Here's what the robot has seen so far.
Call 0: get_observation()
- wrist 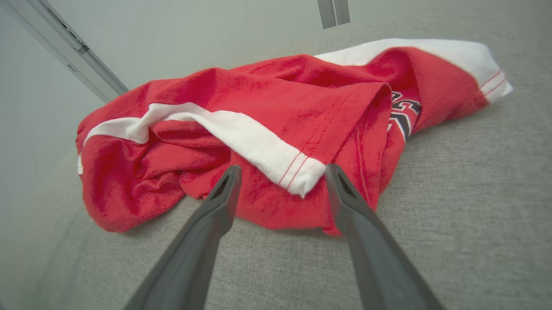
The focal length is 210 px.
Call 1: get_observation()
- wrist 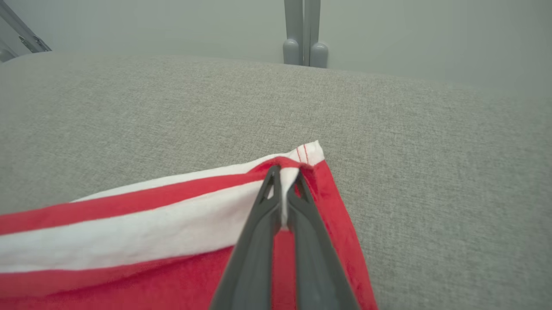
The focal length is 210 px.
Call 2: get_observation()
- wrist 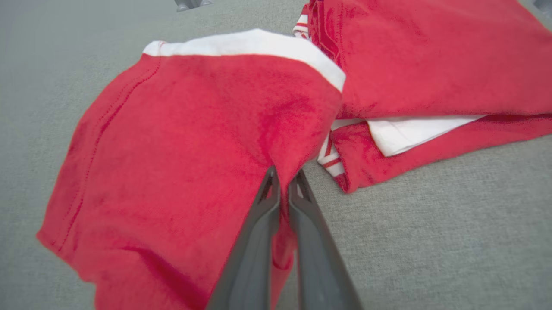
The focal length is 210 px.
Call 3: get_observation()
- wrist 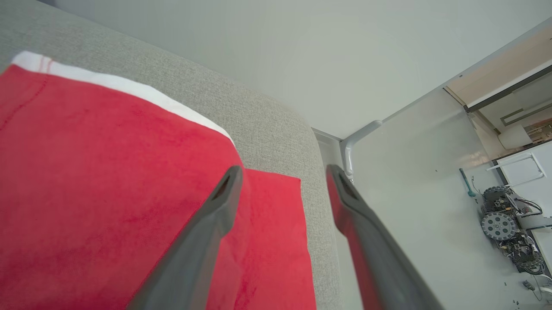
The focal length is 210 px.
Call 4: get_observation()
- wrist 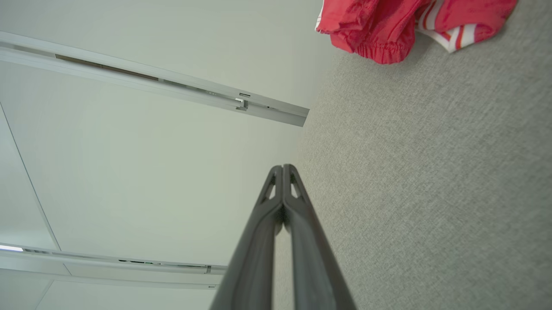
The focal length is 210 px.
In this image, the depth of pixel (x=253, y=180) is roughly 912 millimetres.
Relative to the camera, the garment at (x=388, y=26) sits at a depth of 155 millimetres.
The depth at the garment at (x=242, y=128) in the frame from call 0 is 133 millimetres.
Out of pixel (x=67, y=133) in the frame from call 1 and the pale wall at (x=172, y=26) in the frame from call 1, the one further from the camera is the pale wall at (x=172, y=26) in the frame from call 1.
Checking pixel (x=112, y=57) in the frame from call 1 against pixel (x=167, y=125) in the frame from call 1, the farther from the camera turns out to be pixel (x=112, y=57) in the frame from call 1.
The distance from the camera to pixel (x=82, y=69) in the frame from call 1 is 268 millimetres.
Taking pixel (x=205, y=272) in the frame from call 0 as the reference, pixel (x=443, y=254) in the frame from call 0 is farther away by 31 millimetres.
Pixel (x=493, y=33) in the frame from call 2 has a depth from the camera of 152 millimetres.
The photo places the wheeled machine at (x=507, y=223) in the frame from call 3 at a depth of 1435 millimetres.
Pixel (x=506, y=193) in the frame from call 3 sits 1621 millimetres from the camera.
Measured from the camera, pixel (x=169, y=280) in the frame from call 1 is 107 millimetres away.
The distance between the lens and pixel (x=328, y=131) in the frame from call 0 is 119 millimetres.
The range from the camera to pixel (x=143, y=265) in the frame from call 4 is 1175 millimetres.
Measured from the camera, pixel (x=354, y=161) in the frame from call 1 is 151 millimetres away.
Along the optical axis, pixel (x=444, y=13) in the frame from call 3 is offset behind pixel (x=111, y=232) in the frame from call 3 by 317 millimetres.
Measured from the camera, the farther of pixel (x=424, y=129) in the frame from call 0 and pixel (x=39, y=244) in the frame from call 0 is pixel (x=39, y=244) in the frame from call 0.
